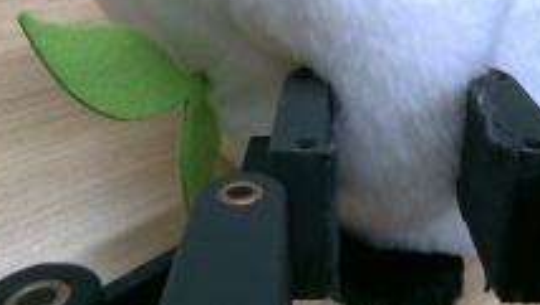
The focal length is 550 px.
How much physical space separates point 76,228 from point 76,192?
10 millimetres

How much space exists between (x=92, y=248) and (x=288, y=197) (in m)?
0.091

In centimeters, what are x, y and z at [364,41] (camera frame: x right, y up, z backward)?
(1.6, 1.8, -8.7)

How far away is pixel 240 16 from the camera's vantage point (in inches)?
3.77

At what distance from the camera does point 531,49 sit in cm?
9.3

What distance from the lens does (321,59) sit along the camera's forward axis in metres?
0.091

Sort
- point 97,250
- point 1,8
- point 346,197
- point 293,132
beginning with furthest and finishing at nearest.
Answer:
point 1,8 → point 97,250 → point 346,197 → point 293,132

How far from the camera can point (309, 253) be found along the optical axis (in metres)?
0.082

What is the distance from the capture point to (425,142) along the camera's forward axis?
9.3 cm

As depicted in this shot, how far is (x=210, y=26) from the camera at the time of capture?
0.335ft

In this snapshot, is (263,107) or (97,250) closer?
(263,107)

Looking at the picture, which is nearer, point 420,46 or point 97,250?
point 420,46

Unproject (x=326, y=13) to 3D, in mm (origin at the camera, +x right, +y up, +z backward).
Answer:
(9, 23, -87)

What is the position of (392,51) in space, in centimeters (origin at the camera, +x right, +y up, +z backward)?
(2.0, 1.6, -8.7)

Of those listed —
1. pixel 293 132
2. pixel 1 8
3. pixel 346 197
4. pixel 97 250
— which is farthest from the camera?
pixel 1 8

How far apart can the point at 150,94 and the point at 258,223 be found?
0.049 metres

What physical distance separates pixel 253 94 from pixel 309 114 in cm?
2.9

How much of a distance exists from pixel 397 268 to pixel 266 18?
0.061 m

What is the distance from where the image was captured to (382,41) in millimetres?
86

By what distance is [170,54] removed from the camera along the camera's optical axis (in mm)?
114

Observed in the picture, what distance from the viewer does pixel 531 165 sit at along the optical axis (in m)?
0.071
